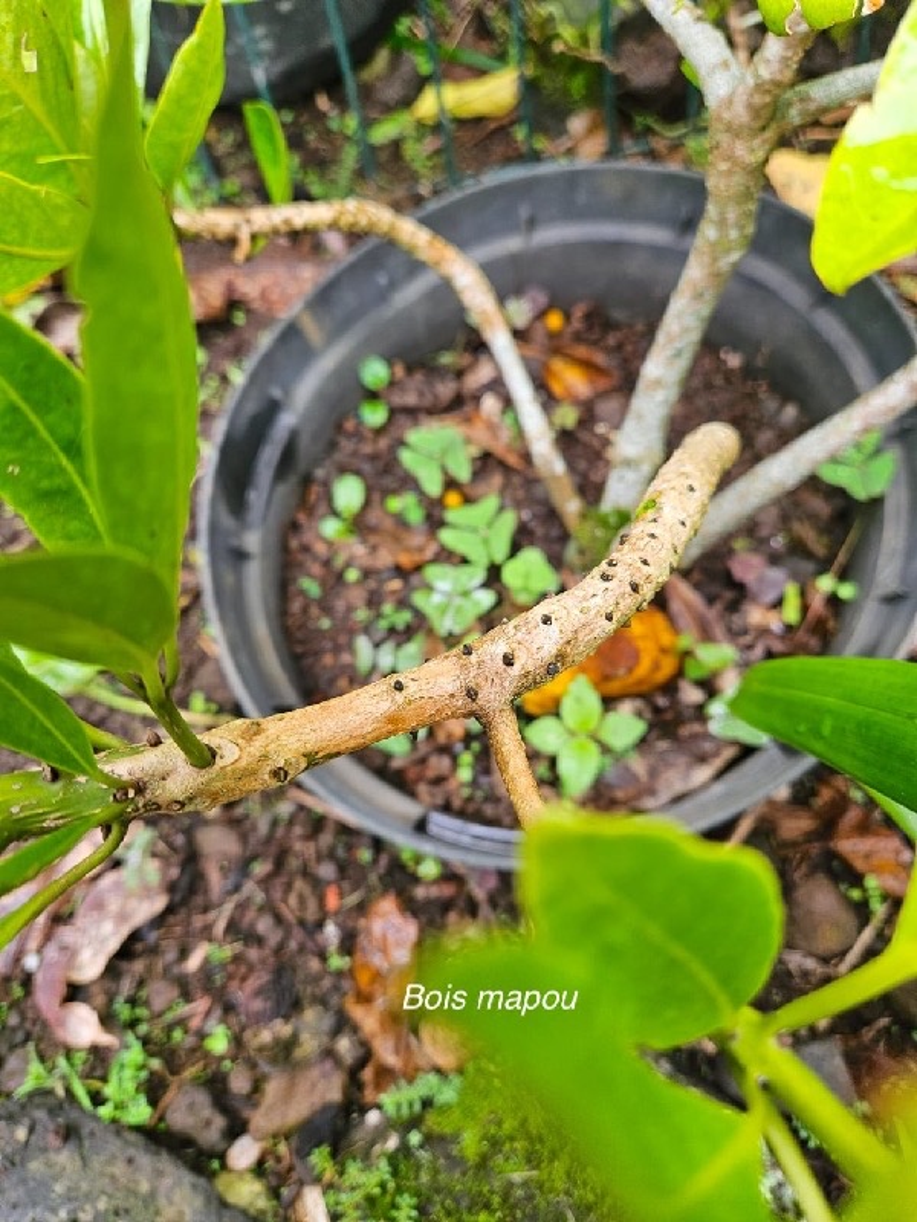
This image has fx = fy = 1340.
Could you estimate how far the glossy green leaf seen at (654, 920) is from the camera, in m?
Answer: It's 0.310 m away.
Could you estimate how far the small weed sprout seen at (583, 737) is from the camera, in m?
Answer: It's 0.608 m away.
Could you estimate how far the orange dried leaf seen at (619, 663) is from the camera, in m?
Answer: It's 0.626 m away.
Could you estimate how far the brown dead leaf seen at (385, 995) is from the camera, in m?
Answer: It's 0.617 m away.
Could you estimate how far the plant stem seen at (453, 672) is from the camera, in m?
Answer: It's 0.403 m away.
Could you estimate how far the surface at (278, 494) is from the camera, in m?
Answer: It's 0.670 m away.
